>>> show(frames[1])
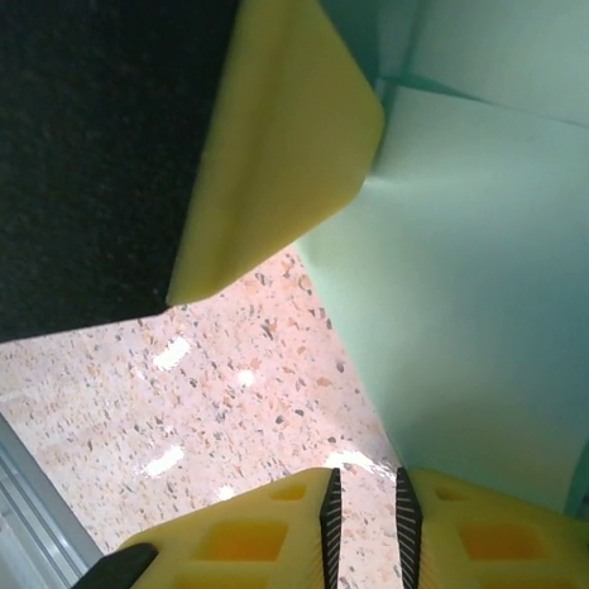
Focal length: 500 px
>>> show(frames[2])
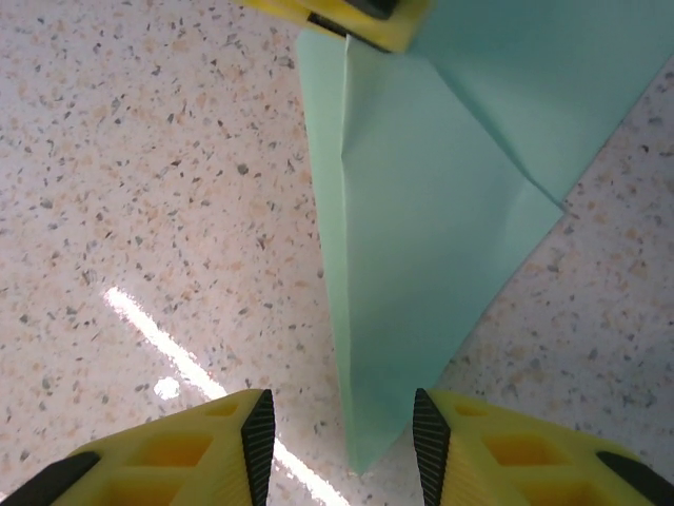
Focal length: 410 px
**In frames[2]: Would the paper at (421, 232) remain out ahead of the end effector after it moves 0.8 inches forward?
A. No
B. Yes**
B

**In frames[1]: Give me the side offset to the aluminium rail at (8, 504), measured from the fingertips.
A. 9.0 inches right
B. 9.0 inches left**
B

